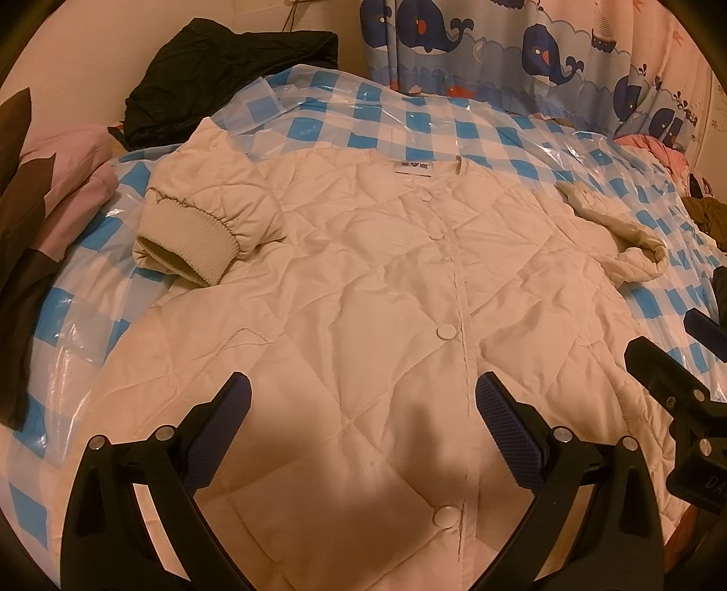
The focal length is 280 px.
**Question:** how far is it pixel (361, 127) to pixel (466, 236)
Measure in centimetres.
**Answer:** approximately 34.0 cm

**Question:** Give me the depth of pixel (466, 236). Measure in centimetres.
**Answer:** approximately 29.6 cm

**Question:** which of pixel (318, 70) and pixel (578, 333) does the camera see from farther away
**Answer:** pixel (318, 70)

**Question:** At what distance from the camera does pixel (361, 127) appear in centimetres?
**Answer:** approximately 47.9 cm

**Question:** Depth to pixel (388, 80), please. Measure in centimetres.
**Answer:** approximately 66.6 cm

